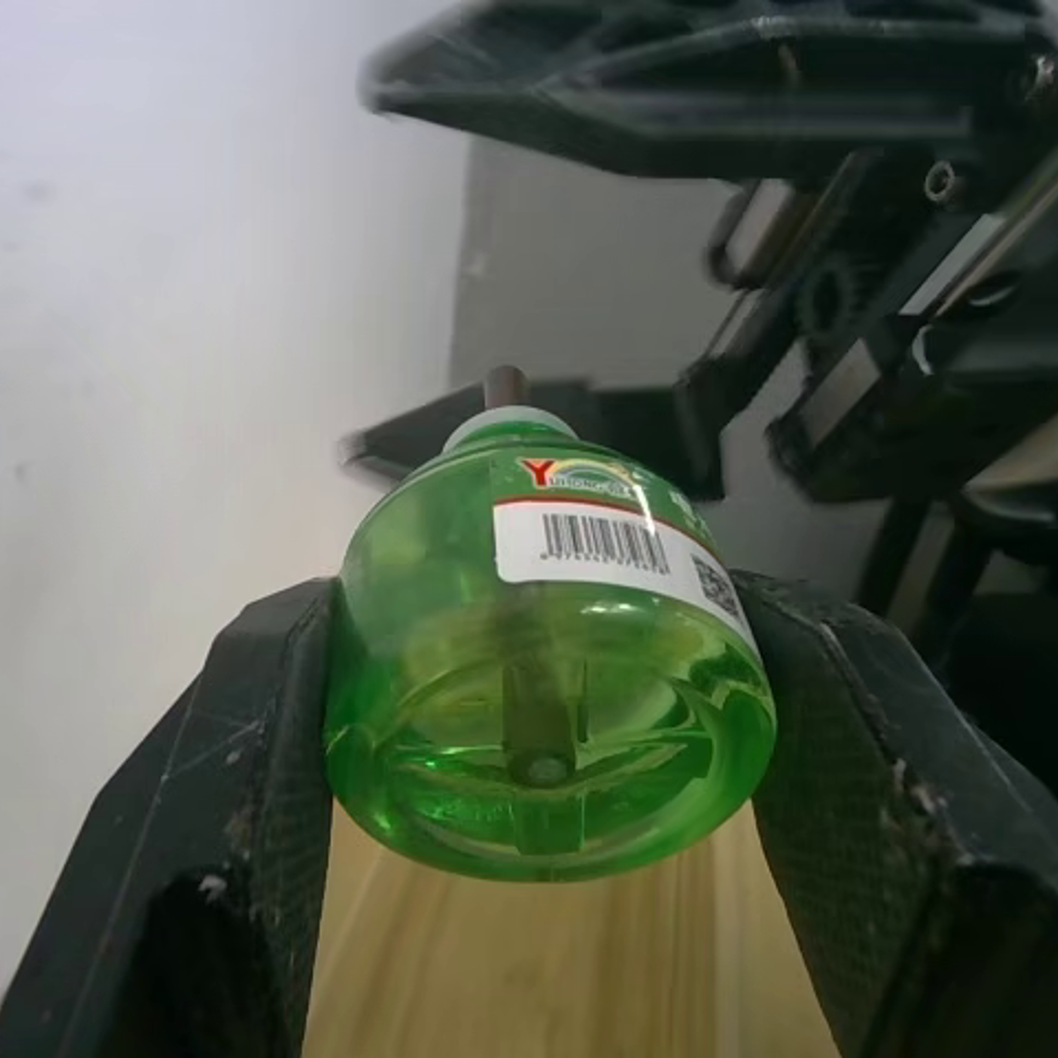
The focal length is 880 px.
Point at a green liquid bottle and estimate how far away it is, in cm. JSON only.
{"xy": [549, 686], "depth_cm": 7.7}
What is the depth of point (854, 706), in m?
0.07
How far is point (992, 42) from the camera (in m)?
0.09
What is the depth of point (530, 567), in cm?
7.5
